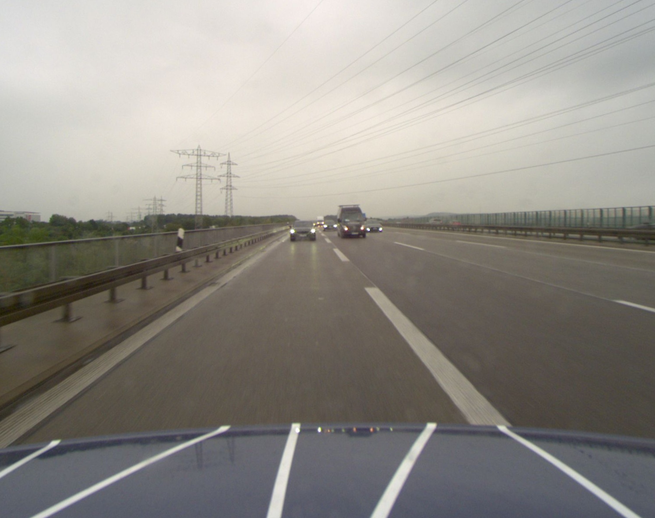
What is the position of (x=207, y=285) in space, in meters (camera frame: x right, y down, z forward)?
(-3.07, 0.64, 9.93)

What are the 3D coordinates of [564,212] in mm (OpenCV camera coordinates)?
(31491, -6447, 56317)

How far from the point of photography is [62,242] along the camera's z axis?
4185cm

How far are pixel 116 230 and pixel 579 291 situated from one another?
55.0 meters

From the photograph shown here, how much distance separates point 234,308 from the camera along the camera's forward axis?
7556mm

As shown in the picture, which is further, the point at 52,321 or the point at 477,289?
the point at 477,289

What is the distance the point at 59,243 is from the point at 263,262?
37426mm

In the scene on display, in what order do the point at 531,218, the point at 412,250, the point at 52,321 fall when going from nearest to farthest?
the point at 52,321, the point at 412,250, the point at 531,218

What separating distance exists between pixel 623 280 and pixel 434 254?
8.28 meters

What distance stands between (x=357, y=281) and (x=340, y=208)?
1000 inches

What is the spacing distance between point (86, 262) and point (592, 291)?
34.9ft

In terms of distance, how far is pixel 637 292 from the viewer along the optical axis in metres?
9.24

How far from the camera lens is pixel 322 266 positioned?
14.5 m

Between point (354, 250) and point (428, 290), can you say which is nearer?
point (428, 290)

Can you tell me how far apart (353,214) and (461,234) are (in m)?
9.64

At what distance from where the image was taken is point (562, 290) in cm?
960

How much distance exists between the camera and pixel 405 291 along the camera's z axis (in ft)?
31.9

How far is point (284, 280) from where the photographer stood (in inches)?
430

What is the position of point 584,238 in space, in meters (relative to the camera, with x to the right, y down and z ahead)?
(12.67, -1.09, 21.09)

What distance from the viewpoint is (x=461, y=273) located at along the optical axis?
1257 cm

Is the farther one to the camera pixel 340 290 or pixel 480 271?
pixel 480 271

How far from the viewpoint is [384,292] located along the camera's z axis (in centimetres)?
962

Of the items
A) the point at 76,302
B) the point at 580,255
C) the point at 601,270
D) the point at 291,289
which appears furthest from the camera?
the point at 580,255
